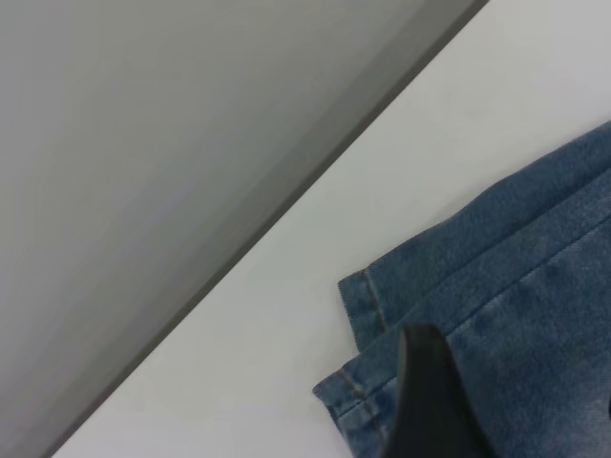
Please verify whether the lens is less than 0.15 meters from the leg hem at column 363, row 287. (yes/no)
no

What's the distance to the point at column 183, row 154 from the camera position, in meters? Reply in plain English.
Measured from the camera, the point at column 183, row 154 is 0.371 meters away.

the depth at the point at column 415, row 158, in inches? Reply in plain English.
From the lens, the point at column 415, row 158 is about 12.2 inches away.

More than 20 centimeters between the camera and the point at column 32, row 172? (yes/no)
yes

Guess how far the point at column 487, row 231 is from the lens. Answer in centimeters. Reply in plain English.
The camera sees the point at column 487, row 231 at a depth of 28.1 centimeters.

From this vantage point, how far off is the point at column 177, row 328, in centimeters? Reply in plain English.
The distance from the camera to the point at column 177, row 328 is 34.4 centimeters.

